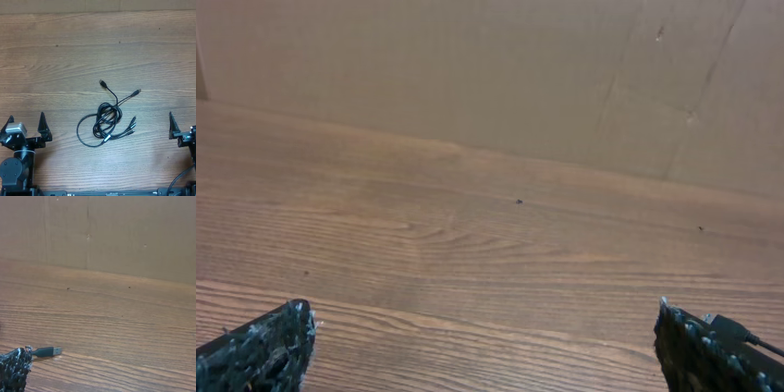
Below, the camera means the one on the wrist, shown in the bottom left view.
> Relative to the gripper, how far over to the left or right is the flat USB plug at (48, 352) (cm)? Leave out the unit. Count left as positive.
12.4
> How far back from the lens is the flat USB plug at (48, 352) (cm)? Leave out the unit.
30.2
